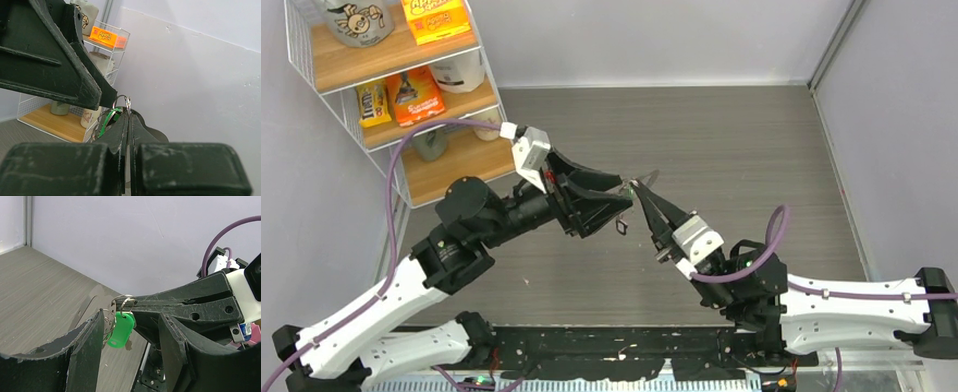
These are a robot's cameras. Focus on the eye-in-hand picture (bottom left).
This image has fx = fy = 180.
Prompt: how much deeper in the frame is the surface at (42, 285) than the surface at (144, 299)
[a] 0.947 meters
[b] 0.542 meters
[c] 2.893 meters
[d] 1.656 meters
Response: b

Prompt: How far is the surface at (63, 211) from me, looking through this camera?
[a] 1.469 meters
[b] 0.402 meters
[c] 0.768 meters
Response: c

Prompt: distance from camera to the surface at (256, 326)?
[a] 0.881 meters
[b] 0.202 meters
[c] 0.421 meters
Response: a

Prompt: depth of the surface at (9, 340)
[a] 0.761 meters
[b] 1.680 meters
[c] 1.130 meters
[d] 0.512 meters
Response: d

